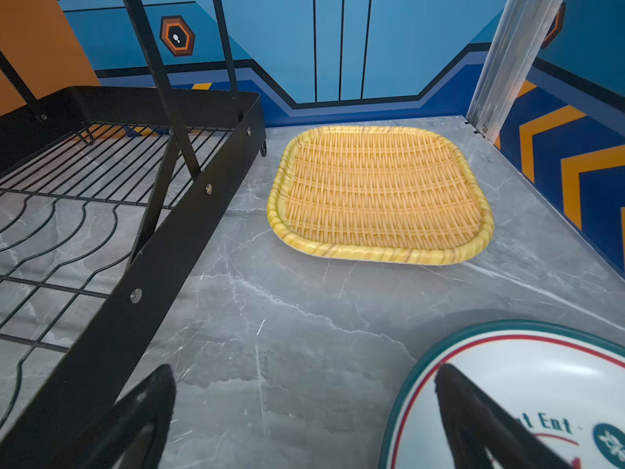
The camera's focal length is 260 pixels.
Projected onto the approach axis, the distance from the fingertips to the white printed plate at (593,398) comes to 3.3 cm.
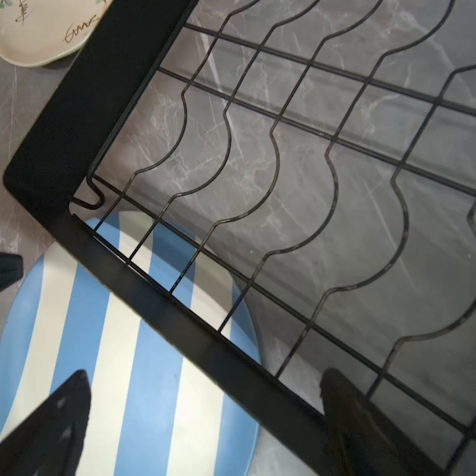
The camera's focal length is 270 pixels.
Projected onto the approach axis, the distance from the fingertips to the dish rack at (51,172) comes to 14.0 cm.
